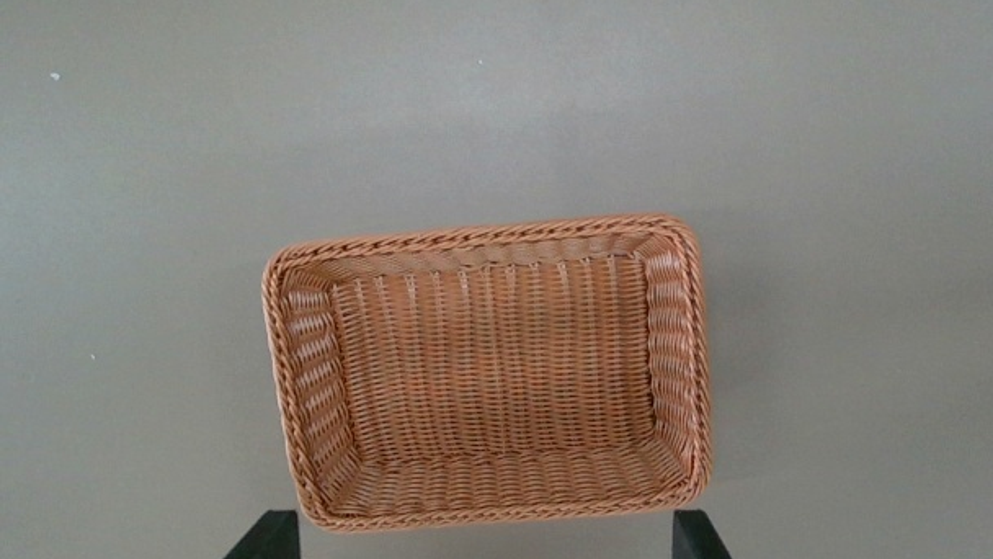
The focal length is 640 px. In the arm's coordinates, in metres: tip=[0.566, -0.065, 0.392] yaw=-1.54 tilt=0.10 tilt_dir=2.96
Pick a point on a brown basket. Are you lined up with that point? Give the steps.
Brown basket: at (484, 371)
Where the gripper would land: (524, 275)
Error right in the image ≈ -0.038 m
Error up in the image ≈ -0.086 m
Image right, in the arm's axes = (cos(yaw), sin(yaw)) = (cos(-1.54), sin(-1.54)) = (0.031, -1.000)
Image up, in the arm's axes = (-sin(yaw), cos(yaw)) = (1.000, 0.031)
Move = error right × image right + error up × image up = -0.038 × (0.031, -1.000) + (-0.086) × (1.000, 0.031) = (-0.087, 0.035) m
Goal = tip + move = (0.566, -0.065) + (-0.087, 0.035) = (0.479, -0.030) m
Distance to move = √((-0.087)² + 0.035²) = 0.094 m
Lined up (within 0.02 m)? 0.094 ≥ 0.02, so no
